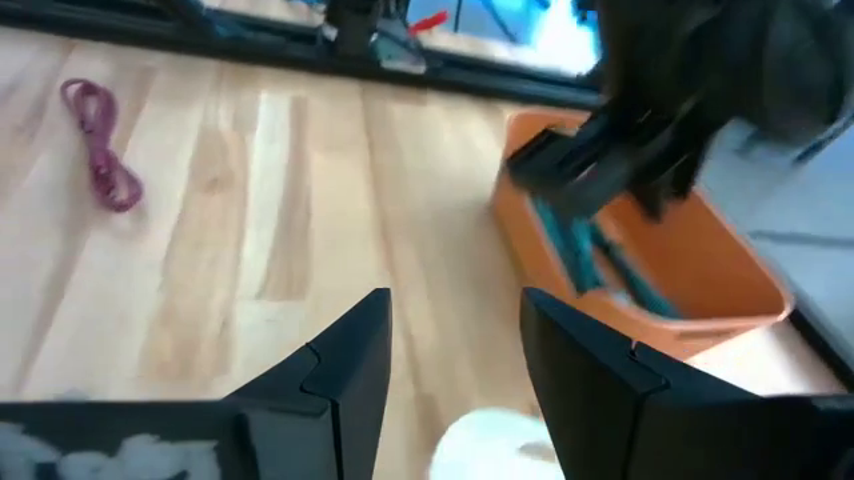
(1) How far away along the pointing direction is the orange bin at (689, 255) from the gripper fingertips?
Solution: Still 207 mm.
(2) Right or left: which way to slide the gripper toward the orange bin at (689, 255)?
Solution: Hmm, right.
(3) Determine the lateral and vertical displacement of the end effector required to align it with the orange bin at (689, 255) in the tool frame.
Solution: Shift 188 mm to the right and 72 mm down.
